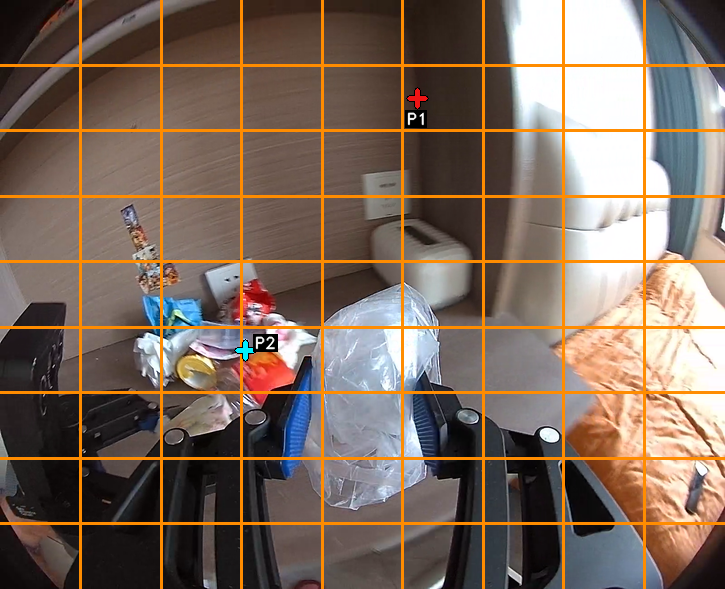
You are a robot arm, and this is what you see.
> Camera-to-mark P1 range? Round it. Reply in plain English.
Roughly 15 inches.
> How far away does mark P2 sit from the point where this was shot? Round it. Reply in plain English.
The depth is 13 inches.
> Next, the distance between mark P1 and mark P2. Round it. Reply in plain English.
Around 19 inches.
